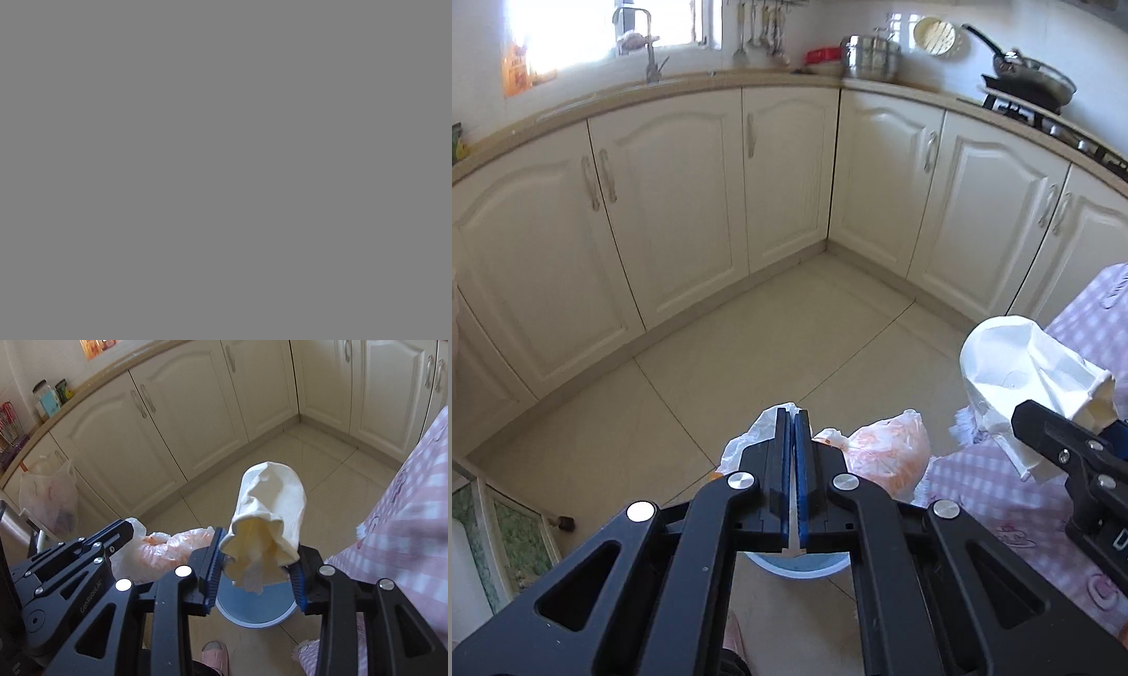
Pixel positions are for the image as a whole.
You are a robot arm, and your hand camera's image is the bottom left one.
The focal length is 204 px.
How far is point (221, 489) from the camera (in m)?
1.107
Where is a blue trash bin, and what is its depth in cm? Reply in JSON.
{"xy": [255, 604], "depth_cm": 62.5}
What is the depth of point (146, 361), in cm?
62.7
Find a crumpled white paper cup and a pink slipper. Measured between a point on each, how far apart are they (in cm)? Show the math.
Crumpled white paper cup: at (268, 518), depth ≈ 8.3 cm
Pink slipper: at (214, 652), depth ≈ 50.5 cm
Difference across the image ≈ 58.7 cm
Depth difference = 50.5 − 8.3 = 42.2 cm
Total distance = √(difference across the image² + depth difference²) = √(58.7² + 42.2²) = 72.3 cm
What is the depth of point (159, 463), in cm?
92.1
